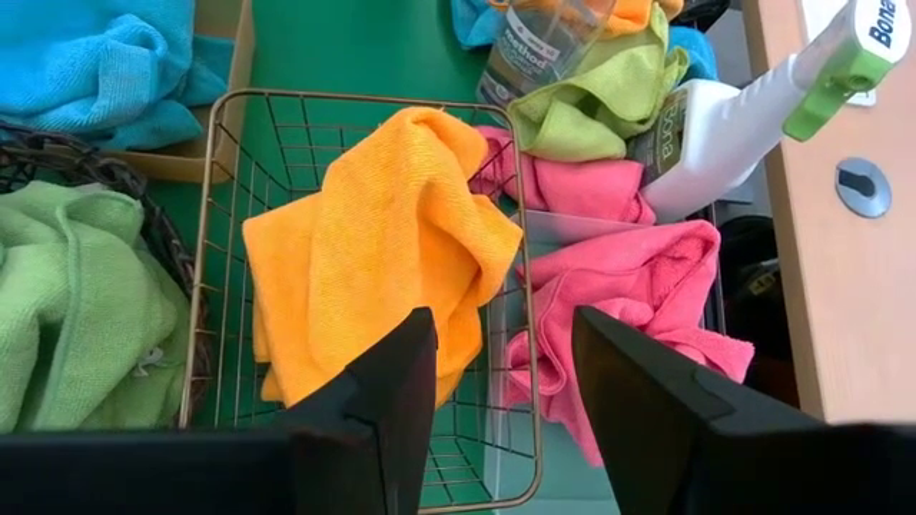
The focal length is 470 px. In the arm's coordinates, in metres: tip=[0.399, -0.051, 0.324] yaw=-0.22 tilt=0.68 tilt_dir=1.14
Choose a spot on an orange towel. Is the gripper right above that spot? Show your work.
Orange towel: at (379, 249)
Where the gripper would land: (407, 385)
Gap right in the picture ~ -0.029 m
Gap up in the picture ~ 0.085 m
Picture right, in the arm's axes = (cos(yaw), sin(yaw)) = (cos(-0.22), sin(-0.22)) = (0.976, -0.218)
Picture up, in the arm's axes = (-sin(yaw), cos(yaw)) = (0.218, 0.976)
Move = gap right * picture right + gap up * picture up = -0.029 * (0.976, -0.218) + 0.085 * (0.218, 0.976) = (-0.010, 0.089) m
Goal = tip + move = (0.399, -0.051) + (-0.010, 0.089) = (0.389, 0.038) m
Length of the move = sqrt((-0.010)**2 + 0.089**2) = 0.090 m
Lined up (within 0.02 m)? 0.090 >= 0.02, so no
